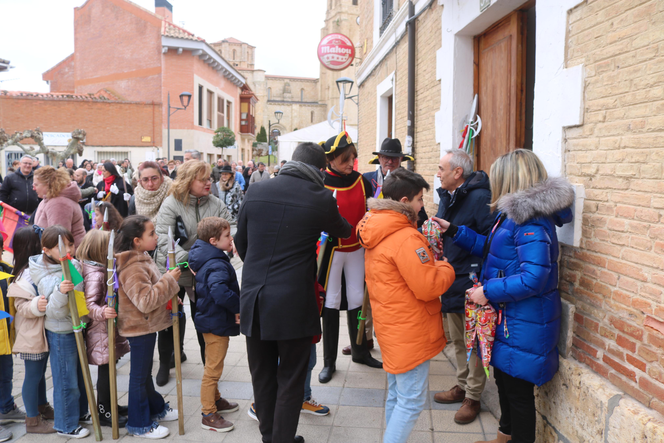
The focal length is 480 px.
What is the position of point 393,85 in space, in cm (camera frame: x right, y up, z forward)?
(101, 226, 795)

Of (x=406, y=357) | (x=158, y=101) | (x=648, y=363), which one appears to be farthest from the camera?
(x=158, y=101)

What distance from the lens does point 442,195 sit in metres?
3.66

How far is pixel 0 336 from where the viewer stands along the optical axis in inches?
126

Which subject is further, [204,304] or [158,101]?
[158,101]

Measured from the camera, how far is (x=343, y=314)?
20.9ft

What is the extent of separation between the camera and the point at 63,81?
30859 mm

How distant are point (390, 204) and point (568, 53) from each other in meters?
1.41

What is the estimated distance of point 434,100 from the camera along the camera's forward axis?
584 centimetres

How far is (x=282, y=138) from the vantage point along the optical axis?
74.4 ft

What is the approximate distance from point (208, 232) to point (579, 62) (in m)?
2.58

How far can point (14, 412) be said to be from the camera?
136 inches

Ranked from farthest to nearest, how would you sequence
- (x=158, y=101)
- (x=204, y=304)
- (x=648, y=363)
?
(x=158, y=101) > (x=204, y=304) > (x=648, y=363)

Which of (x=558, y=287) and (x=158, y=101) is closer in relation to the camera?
(x=558, y=287)

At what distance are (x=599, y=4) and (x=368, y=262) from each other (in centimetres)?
189

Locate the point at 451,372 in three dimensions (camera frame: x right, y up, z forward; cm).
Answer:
(108, -137, 432)

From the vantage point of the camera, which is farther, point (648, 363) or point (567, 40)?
point (567, 40)

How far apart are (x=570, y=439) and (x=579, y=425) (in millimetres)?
147

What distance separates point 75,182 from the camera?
6.05m

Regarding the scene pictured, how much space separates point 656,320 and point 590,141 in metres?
1.02

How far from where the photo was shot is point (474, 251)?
3.23m

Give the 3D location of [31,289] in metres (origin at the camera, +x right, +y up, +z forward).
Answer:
(-2.01, -0.45, 3.21)

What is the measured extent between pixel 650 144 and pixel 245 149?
39.1 meters
